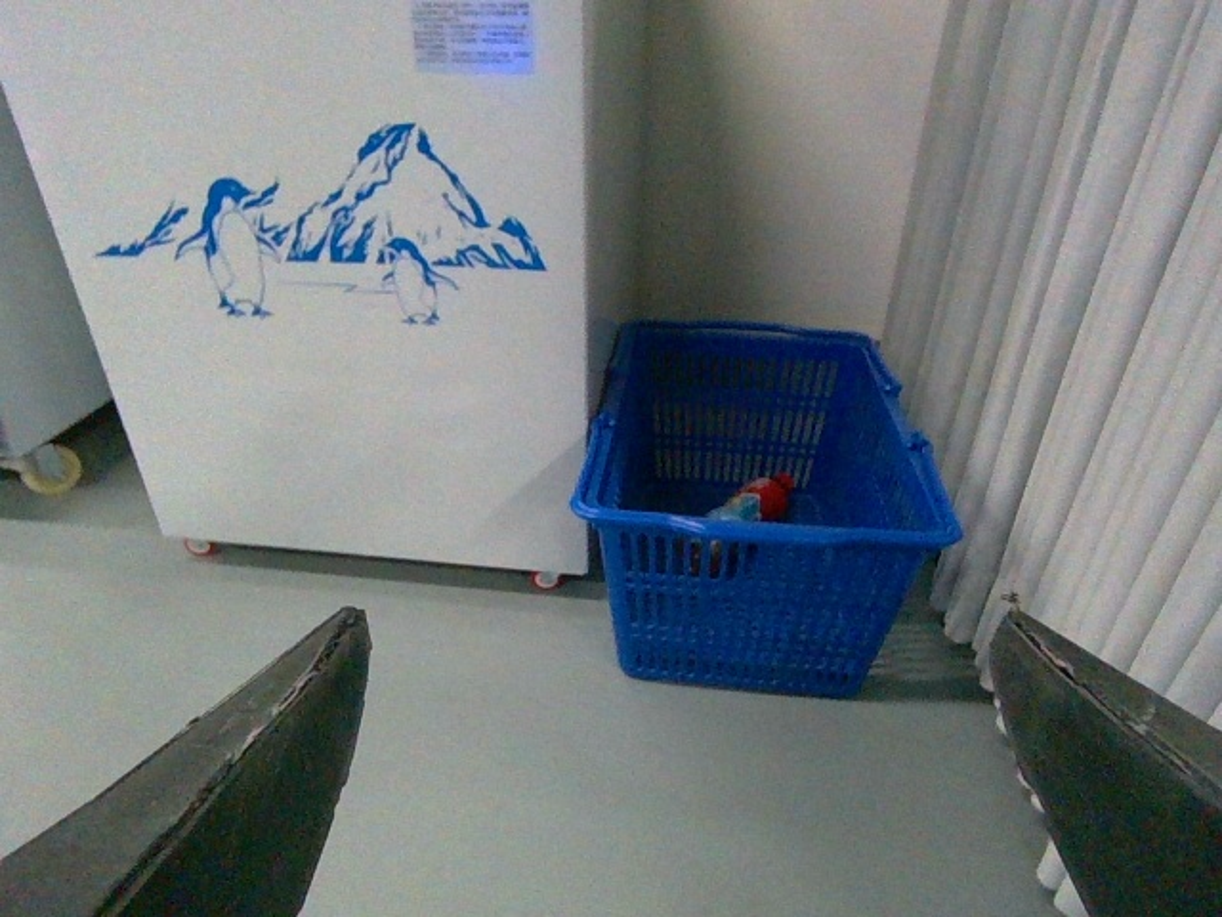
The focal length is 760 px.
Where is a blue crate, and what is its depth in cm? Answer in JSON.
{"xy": [766, 593], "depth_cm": 73.7}
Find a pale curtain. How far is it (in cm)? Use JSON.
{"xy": [1087, 285], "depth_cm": 60.5}
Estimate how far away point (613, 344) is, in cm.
89.5
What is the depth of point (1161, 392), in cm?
53.6
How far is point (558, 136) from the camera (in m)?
0.624
